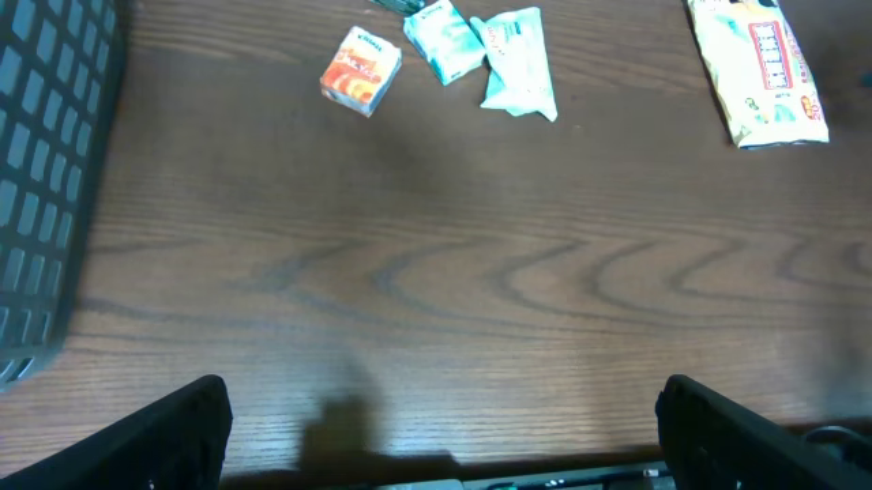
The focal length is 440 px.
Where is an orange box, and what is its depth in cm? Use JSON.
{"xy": [368, 60], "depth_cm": 42.1}
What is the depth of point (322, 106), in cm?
43.1
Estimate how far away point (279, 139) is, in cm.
41.7
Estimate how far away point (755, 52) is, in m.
0.51
